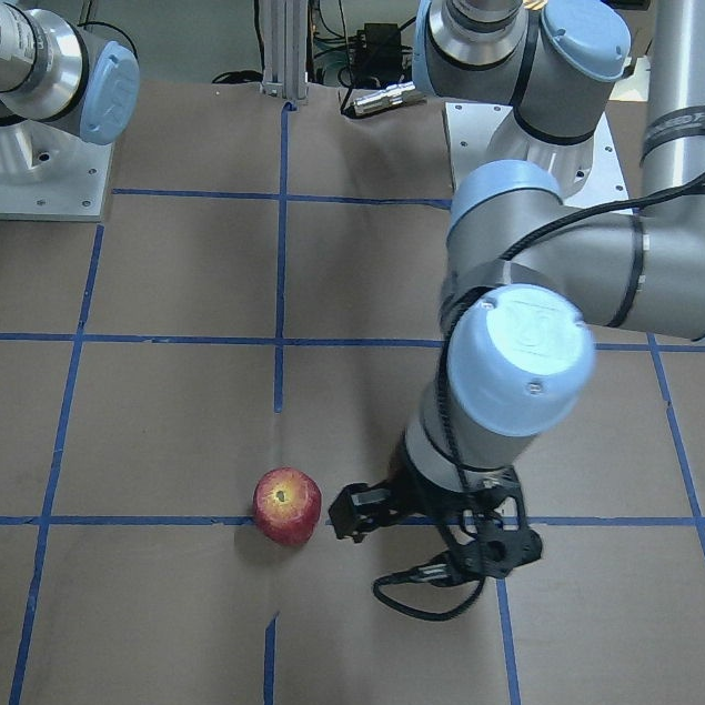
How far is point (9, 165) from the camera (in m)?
1.039
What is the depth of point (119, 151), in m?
1.114
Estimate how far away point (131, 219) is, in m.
1.057
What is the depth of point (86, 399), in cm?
91.9
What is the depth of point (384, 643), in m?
0.798
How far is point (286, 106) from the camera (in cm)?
117.8
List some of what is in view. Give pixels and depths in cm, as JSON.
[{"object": "black power adapter", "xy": [378, 47], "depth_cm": 221.9}, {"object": "aluminium frame post", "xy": [284, 22], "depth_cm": 108.8}]
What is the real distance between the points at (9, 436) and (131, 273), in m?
0.268
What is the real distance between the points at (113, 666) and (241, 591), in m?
0.144
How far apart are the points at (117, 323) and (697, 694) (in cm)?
78.1
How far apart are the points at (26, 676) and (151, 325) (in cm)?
43.3
